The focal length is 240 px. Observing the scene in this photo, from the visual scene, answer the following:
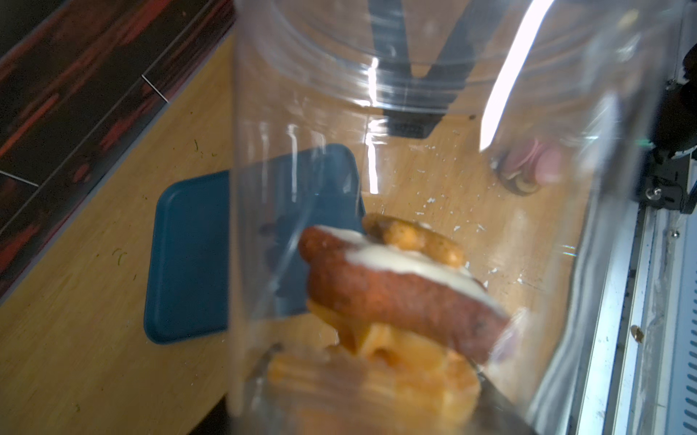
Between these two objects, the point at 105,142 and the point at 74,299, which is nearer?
the point at 74,299

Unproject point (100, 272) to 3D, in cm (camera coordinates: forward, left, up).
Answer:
(36.2, 38.1, -7.2)

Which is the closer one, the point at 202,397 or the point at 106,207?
the point at 202,397

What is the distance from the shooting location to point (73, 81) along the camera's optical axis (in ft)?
1.200

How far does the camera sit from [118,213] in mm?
393

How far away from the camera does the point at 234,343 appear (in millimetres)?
268

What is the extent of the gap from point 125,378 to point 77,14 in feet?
1.557

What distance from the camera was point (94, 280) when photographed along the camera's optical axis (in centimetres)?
35.8

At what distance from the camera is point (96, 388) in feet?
1.011

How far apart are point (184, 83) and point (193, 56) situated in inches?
2.21

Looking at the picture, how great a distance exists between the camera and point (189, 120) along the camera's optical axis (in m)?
0.443

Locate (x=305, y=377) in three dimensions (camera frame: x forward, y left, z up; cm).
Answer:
(6.5, 1.4, -3.9)

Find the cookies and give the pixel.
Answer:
(396, 293)

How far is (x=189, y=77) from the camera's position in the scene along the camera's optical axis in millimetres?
499

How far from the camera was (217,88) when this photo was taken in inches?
18.20

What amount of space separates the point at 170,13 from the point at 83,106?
0.213 meters

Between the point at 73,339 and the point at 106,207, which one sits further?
the point at 106,207

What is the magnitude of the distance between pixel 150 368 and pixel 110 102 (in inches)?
16.01
